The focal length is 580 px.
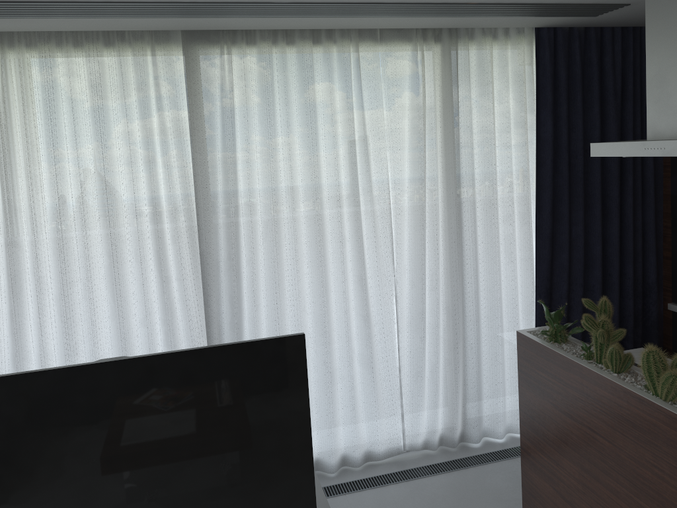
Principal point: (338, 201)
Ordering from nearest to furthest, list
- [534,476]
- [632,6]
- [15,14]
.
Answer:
[15,14]
[534,476]
[632,6]

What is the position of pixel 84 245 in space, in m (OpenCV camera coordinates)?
(-1.31, 0.23, 3.03)

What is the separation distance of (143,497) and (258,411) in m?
0.44

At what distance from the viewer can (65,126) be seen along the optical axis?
9.85ft

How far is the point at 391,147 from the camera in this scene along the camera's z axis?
3399 millimetres

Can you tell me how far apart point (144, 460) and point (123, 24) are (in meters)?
1.94

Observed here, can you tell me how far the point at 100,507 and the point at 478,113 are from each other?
2.79 metres

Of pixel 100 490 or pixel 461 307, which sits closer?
pixel 100 490

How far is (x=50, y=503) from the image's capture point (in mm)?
1798

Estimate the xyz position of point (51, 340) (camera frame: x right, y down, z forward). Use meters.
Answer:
(-1.50, 0.73, 3.06)

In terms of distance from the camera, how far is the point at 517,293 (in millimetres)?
3678

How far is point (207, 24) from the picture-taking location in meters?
2.89

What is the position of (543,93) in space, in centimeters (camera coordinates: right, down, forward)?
(125, -66, 357)

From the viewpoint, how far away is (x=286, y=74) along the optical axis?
320 cm

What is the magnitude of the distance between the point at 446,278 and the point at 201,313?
4.82ft

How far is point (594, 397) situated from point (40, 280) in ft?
8.73

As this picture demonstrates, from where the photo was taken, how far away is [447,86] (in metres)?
3.45

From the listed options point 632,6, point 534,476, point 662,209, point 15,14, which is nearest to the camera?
point 15,14

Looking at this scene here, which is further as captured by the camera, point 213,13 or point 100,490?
point 213,13

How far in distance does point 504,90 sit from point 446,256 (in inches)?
42.1

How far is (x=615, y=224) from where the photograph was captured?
3.72 m

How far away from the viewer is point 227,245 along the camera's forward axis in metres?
3.18

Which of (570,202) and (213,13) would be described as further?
(570,202)
